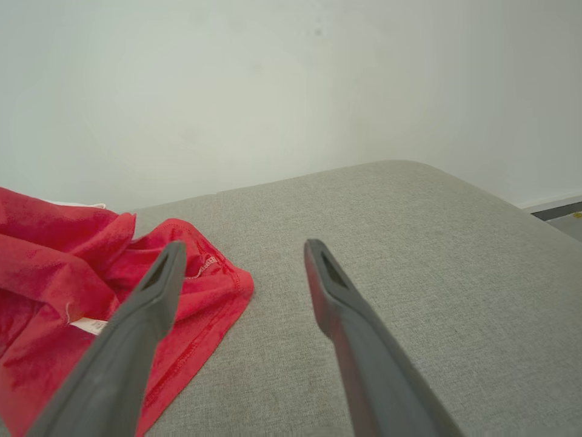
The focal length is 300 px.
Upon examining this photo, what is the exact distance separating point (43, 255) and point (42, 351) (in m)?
0.061

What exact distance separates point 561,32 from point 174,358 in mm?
892

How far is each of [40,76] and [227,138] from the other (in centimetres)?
33.5

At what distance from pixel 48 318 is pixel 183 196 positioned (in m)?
0.463

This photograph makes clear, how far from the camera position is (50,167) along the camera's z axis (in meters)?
0.519

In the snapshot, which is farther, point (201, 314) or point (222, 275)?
point (222, 275)

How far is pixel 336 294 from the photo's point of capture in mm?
85

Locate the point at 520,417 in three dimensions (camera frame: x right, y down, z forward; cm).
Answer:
(12.5, 10.8, 15.9)

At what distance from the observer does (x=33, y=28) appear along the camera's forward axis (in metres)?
0.435

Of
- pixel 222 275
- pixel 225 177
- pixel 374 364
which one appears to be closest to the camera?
pixel 374 364

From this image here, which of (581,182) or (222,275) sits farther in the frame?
(581,182)

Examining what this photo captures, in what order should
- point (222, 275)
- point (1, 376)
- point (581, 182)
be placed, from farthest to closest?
1. point (581, 182)
2. point (222, 275)
3. point (1, 376)

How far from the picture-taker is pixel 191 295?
22.2 cm

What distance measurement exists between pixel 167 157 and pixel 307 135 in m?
0.282

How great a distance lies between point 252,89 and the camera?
21.87 inches

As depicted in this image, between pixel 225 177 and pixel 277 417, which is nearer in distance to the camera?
pixel 277 417

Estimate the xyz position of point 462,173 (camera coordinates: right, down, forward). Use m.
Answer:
(0.392, -0.102, 0.725)

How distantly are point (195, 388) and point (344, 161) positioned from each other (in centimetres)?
55.6

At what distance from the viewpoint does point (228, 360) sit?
19.6cm

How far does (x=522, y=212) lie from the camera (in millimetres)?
341

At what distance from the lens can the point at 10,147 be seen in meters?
0.488

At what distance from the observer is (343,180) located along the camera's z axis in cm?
45.1

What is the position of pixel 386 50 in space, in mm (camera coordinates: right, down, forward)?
(174, -307, 583)
